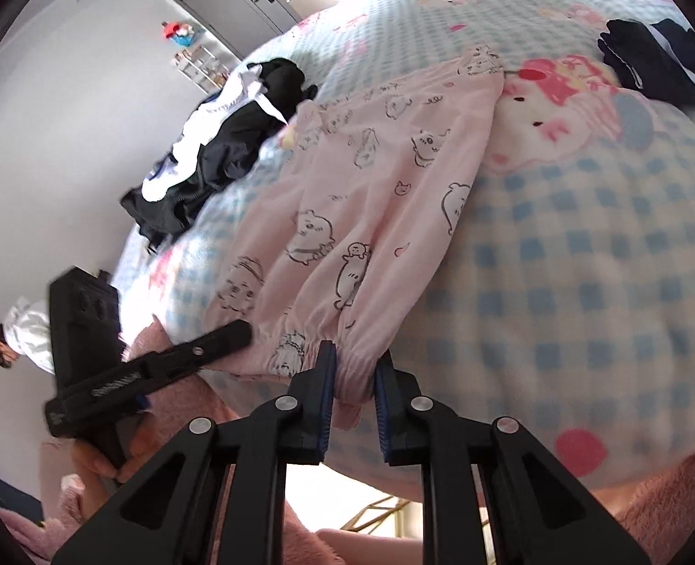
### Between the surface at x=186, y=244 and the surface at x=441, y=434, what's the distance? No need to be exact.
approximately 40 cm

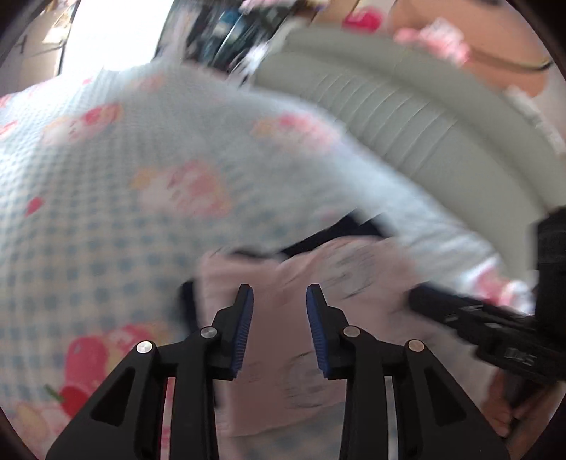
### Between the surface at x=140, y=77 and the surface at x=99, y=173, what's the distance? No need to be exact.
approximately 60 cm

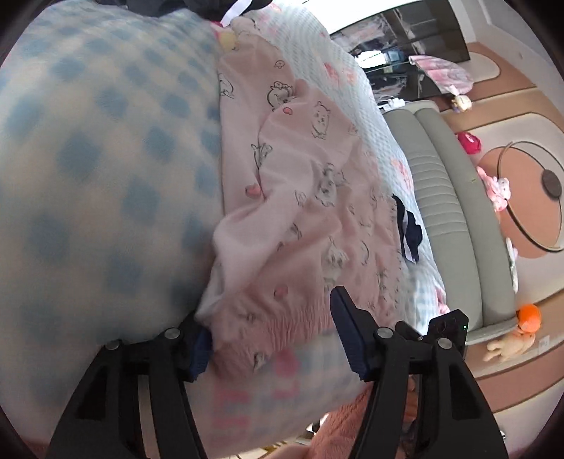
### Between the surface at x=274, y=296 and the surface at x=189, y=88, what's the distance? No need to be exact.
approximately 14 cm

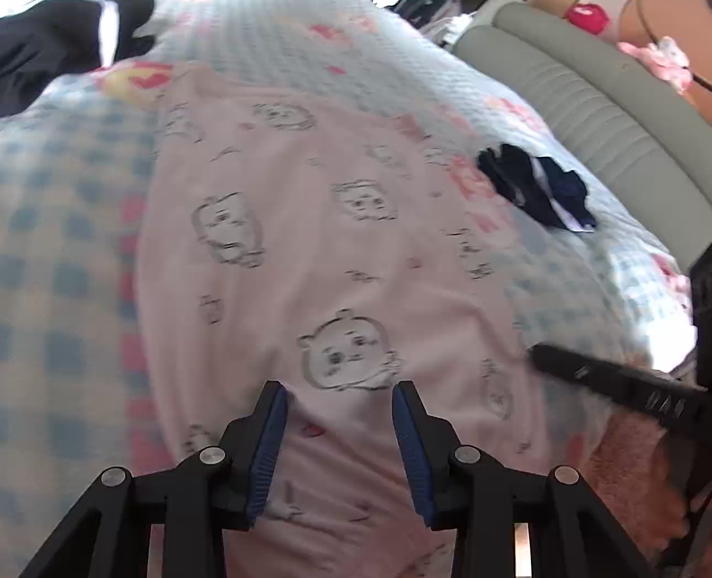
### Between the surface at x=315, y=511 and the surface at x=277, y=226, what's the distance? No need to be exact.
approximately 13 cm

